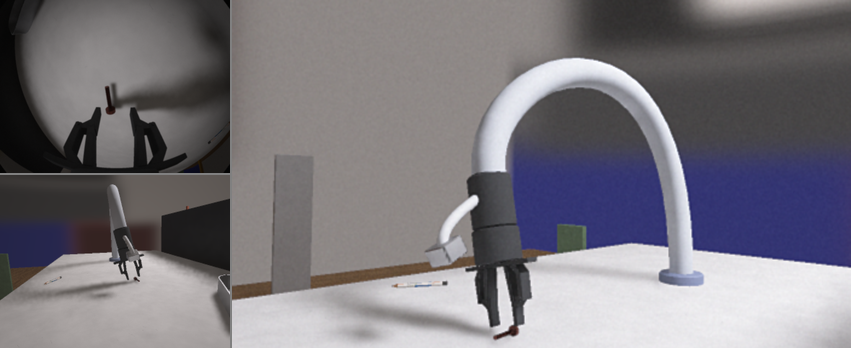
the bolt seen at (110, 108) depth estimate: 4.6 inches
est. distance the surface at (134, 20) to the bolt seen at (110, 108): 4.6 inches
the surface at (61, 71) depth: 5.0 inches
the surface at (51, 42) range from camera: 4.4 inches
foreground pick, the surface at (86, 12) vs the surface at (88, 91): the surface at (86, 12)
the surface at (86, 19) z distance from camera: 3.4 inches
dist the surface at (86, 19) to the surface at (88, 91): 4.2 inches
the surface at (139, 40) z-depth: 3.3 inches
